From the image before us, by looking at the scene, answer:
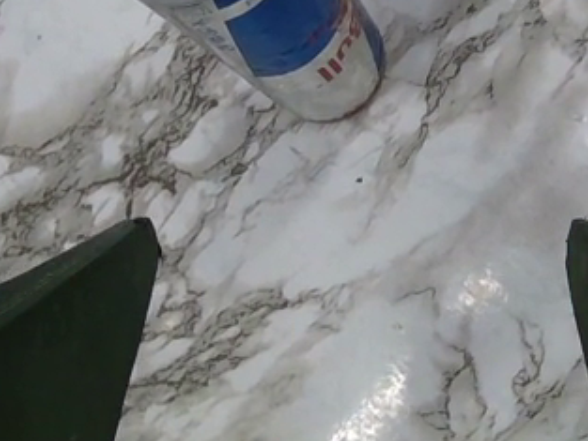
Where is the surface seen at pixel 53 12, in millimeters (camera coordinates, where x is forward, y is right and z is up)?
(368, -117, 102)

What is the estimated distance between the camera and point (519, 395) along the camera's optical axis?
27.3 centimetres

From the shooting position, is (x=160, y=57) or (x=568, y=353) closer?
(x=568, y=353)

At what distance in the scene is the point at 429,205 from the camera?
0.962 ft

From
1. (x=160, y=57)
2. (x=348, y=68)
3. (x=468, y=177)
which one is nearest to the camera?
(x=348, y=68)

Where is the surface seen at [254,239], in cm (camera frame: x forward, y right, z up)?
(31.7, -1.6, -0.7)

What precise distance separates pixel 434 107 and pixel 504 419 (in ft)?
0.41

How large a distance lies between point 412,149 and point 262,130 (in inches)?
2.65

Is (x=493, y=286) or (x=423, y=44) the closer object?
(x=493, y=286)

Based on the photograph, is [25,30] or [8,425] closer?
[8,425]

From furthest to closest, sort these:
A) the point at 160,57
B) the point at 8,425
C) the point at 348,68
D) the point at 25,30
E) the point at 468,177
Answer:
the point at 25,30 → the point at 160,57 → the point at 468,177 → the point at 348,68 → the point at 8,425

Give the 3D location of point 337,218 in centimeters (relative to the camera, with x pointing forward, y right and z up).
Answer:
(30.6, 1.8, 0.1)

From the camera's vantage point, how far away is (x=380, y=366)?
0.961 ft

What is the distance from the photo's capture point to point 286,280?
12.22 inches

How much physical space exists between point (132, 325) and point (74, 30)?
255mm

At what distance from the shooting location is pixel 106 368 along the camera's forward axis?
0.13 m

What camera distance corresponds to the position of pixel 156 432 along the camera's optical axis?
322mm

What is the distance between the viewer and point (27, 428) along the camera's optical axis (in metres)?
0.11

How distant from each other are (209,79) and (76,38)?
7.6cm

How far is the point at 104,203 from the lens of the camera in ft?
1.13

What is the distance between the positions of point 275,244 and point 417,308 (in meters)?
0.07

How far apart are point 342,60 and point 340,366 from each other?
12.1 centimetres

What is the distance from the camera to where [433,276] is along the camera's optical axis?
11.40 inches
